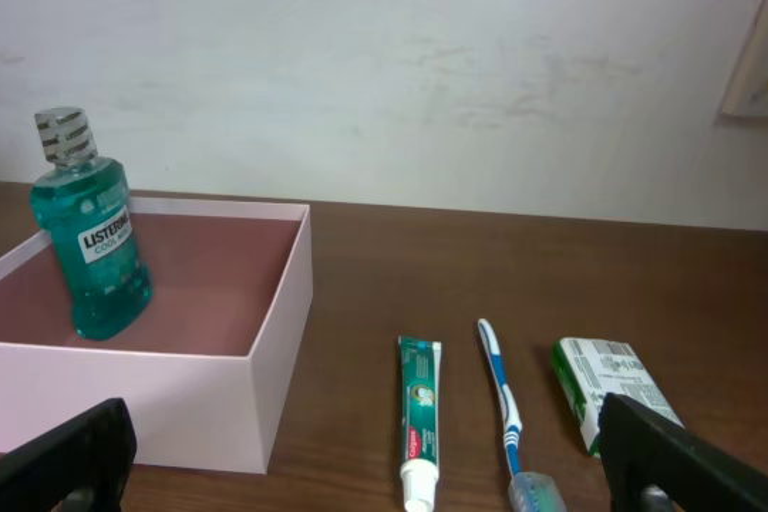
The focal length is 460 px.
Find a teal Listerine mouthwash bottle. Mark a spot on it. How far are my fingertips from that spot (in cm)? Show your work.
Where the fingertips would meet: at (353, 423), depth: about 9.5 cm
Teal Listerine mouthwash bottle: at (78, 196), depth: about 31.9 cm
Forward = object depth - fingertip depth = 31.9 - 9.5 = 22.4 cm
Right of the fingertips: about -19.1 cm
Down from the fingertips: about -7.5 cm
Total distance = sqrt(forward^2 + right^2 + down^2) = sqrt(22.4^2 + (-19.1)^2 + (-7.5)^2) = 30.4 cm
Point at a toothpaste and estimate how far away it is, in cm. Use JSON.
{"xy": [420, 474], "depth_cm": 25.5}
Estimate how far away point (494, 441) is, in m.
0.298
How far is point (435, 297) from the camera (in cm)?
44.0
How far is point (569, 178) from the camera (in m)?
0.584
